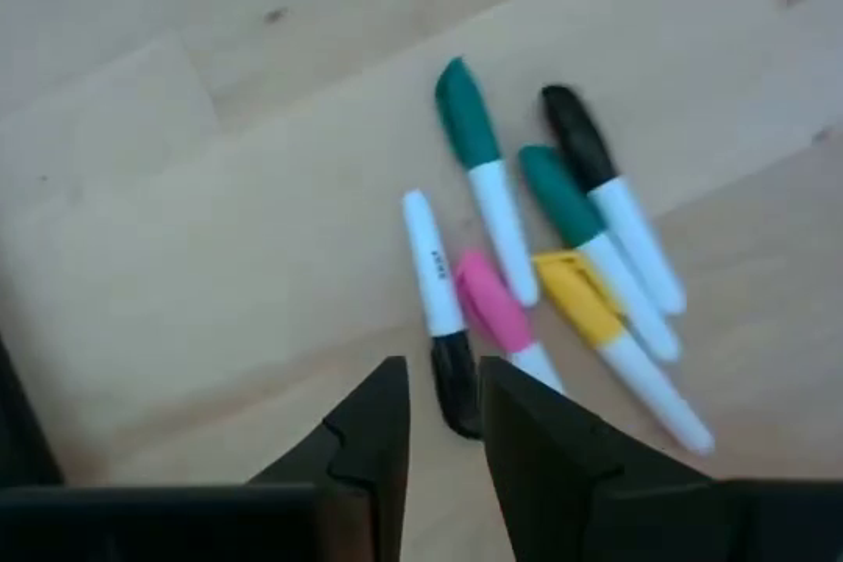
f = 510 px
The approach depth from the fingertips to the pink marker seen at x=492, y=309 is about 7.8 cm.
From the fingertips, the distance to the teal cap seen at x=458, y=94 comes to 12.0 cm.
For the fingers to line up with the pink marker seen at x=492, y=309, the hand should shift 2.7 cm right.
